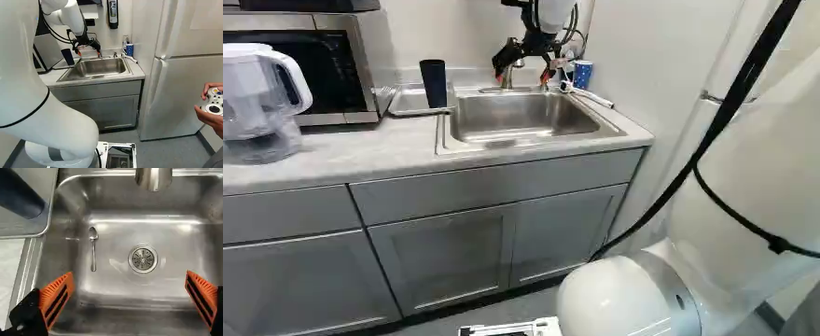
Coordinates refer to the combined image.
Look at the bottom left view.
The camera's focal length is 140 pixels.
Depth-wise, the small spoon @ [92, 248] or the spot at [60, 252]: which comes first?
Answer:
spot at [60, 252]
Depth-wise, the dark tumbler-like cup @ [8, 185] or the spot at [96, 176]: which comes first?
Answer:
dark tumbler-like cup @ [8, 185]
Depth-wise, the spot at [94, 183] or the spot at [167, 329]: which comes first?
Answer:
spot at [167, 329]
Depth-wise, the spot at [167, 253] or the spot at [109, 335]: which comes first?
Answer:
spot at [109, 335]
How far back from the lens is the spot at [173, 296]? In cm, please. Number only.
Answer:
48.5
